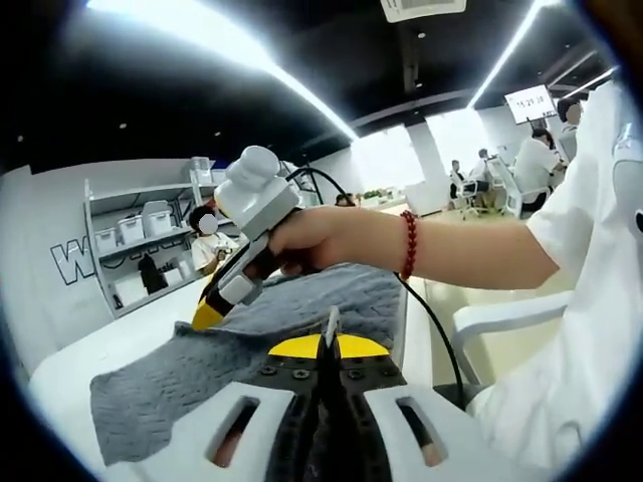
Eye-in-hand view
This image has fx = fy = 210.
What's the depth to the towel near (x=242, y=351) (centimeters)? 19.1
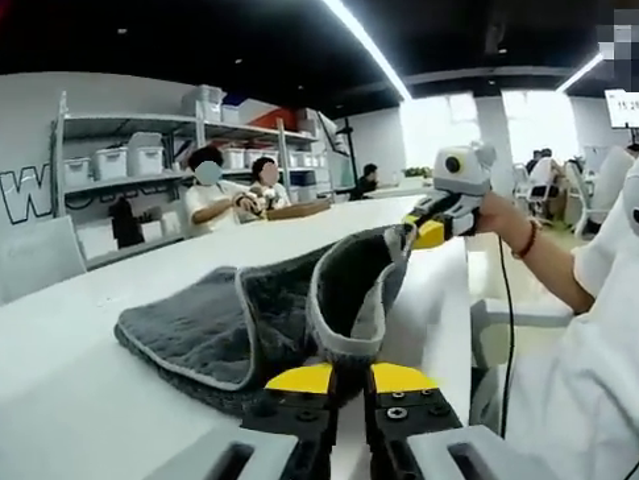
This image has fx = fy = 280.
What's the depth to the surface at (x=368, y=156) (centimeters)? 556.3
